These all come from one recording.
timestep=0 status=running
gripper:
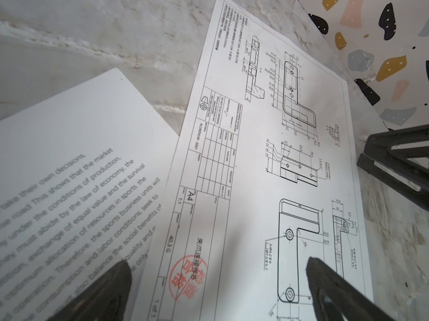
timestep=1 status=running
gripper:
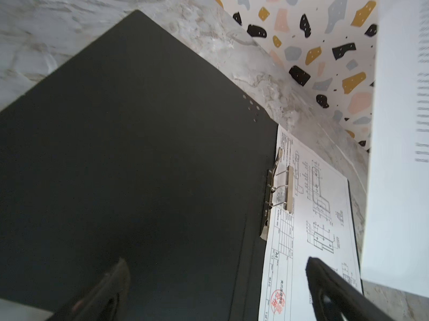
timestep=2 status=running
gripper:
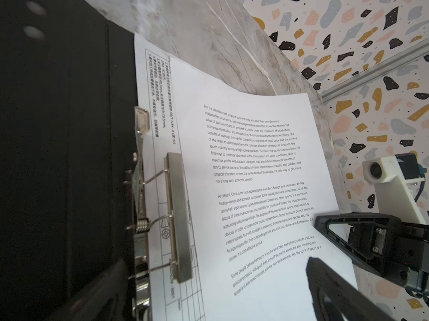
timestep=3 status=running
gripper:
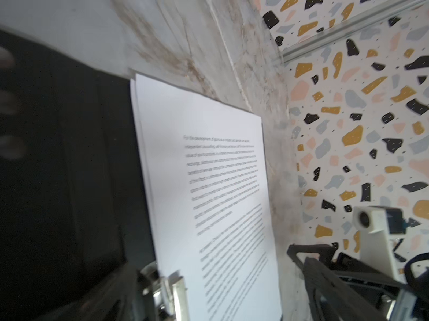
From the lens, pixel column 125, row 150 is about 10.1 centimetres away.
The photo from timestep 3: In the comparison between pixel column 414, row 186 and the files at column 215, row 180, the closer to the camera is the files at column 215, row 180.
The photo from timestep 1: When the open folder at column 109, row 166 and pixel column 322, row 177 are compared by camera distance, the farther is pixel column 322, row 177.
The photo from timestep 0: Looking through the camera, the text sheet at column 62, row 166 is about 10.0 centimetres away.
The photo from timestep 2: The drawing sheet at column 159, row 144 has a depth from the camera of 13.1 centimetres.
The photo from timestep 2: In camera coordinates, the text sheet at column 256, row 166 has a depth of 20.9 centimetres.
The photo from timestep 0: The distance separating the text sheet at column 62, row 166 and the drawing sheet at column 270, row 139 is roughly 15.3 centimetres.
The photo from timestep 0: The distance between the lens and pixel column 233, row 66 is 17.7 centimetres.
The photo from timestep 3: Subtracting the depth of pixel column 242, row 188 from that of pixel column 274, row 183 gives 11.9 centimetres.
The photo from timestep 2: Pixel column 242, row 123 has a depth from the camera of 21.7 centimetres.
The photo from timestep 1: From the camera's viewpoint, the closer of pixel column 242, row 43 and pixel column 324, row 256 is pixel column 324, row 256.
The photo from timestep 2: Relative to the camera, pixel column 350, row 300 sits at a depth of 6.2 centimetres.
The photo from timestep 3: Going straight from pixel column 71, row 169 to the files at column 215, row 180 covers 11.1 centimetres.
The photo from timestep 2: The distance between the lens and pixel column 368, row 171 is 24.1 centimetres.
